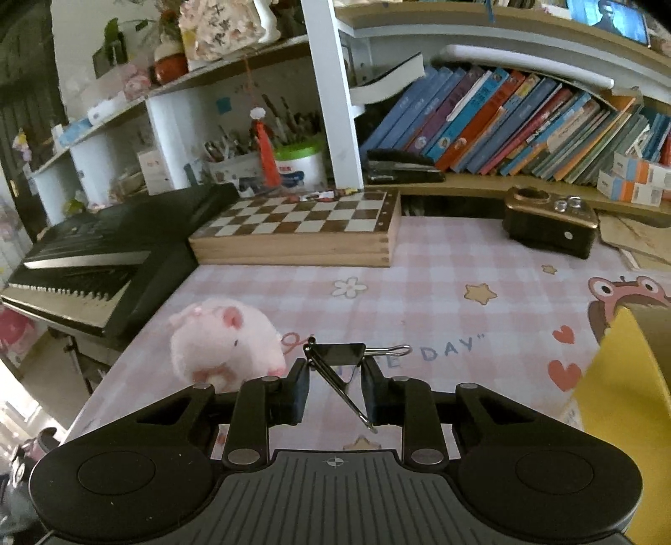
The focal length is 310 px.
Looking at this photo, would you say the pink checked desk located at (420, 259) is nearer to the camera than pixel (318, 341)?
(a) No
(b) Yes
a
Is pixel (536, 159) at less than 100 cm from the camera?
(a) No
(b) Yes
b
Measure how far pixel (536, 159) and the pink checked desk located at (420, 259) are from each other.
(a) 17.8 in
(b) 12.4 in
b
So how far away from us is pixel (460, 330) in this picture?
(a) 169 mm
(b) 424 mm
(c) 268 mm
c
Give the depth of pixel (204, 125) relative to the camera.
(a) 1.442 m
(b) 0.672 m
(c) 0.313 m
b
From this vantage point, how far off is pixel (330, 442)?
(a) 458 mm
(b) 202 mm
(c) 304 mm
b
